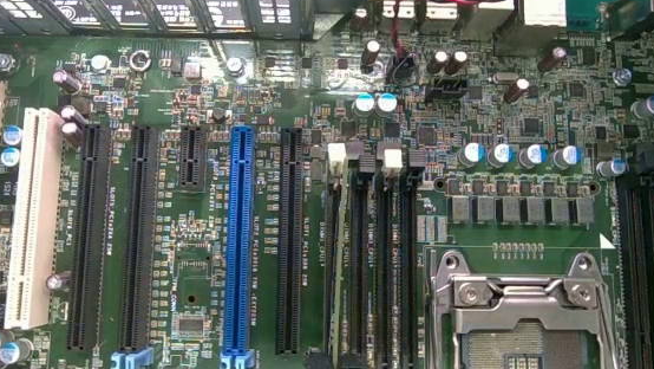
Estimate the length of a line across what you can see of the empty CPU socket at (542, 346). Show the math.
Physical size ≈ 6.0 cm
Endpoints: (457, 346), (606, 346)
Size in the image = 606 − 457 = 149 px
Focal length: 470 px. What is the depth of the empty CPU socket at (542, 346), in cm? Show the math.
Depth = focal length × physical size / size in the image = 470 × 6.0 / 149 = 18.9 cm
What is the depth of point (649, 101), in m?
0.201
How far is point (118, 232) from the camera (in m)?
0.192
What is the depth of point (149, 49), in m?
0.203
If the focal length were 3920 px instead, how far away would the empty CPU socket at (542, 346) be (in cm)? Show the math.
Depth = focal length × physical size / size in the image = 3920 × 6.0 / 149 = 157.9 cm
